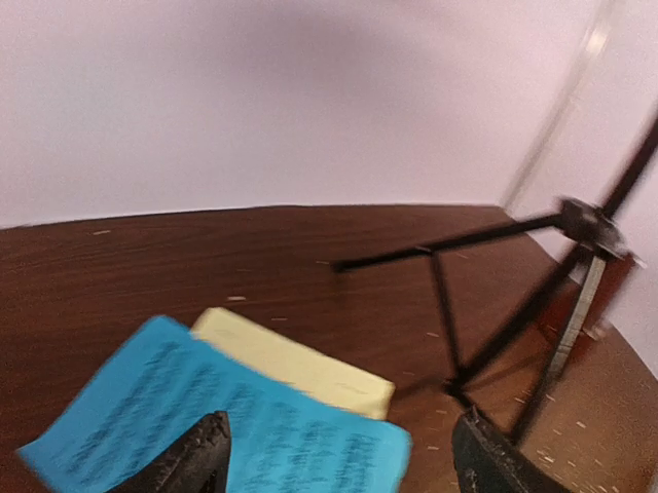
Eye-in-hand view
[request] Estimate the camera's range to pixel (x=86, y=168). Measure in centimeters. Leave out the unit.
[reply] 36.5
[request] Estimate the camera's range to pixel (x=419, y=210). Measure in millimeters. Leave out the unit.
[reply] 689
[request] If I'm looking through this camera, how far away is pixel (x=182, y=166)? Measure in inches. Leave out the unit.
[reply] 17.3
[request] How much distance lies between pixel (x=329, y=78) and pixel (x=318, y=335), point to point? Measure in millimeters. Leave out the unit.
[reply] 349
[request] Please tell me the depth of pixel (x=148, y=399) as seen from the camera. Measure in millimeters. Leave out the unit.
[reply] 259
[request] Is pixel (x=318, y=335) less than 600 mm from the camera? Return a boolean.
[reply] True
